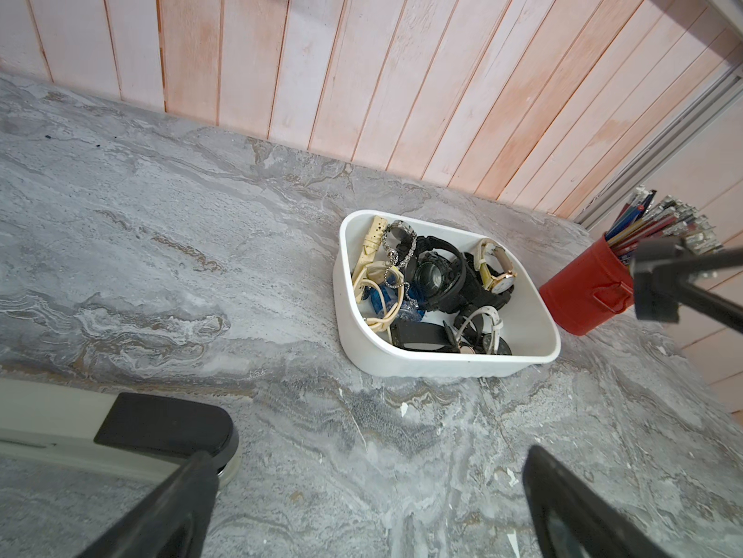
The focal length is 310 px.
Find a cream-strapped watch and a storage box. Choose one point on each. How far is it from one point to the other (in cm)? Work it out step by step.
Cream-strapped watch: at (499, 283), depth: about 35.0 cm
Storage box: at (530, 334), depth: about 35.4 cm
Difference across the image: about 6.5 cm
Depth difference = 35.4 - 35.0 = 0.4 cm
Straight-line distance = sqrt(difference across the image^2 + depth difference^2) = sqrt(6.5^2 + 0.4^2) = 6.5 cm
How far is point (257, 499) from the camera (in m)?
0.209
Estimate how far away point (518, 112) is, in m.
0.528
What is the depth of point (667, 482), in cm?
36.1
